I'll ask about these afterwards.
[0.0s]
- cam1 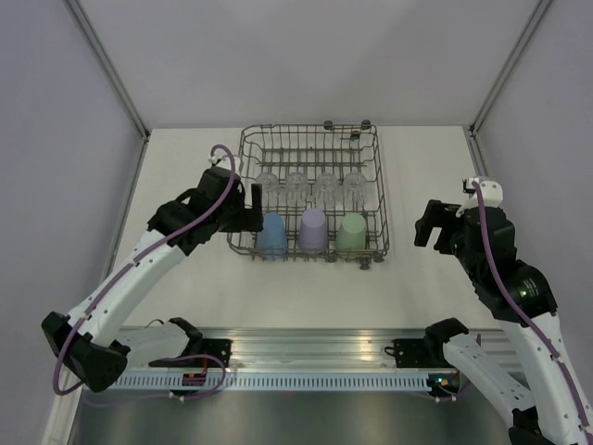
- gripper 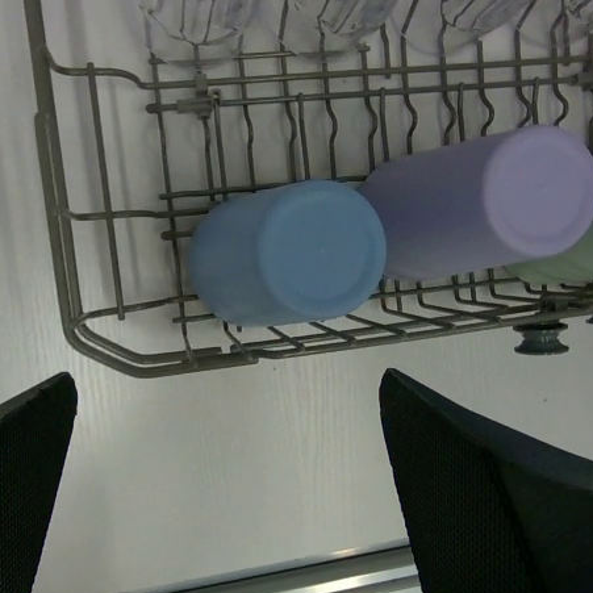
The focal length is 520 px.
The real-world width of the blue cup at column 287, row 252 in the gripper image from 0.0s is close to 6.0 cm.
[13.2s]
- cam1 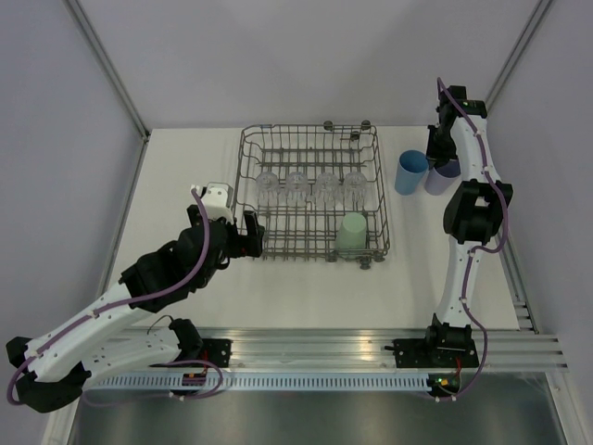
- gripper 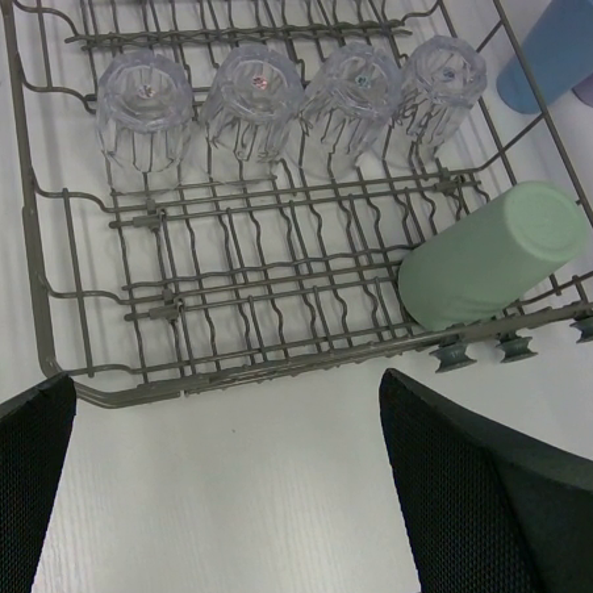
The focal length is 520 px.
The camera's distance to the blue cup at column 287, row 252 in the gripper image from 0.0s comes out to 21.6 cm.
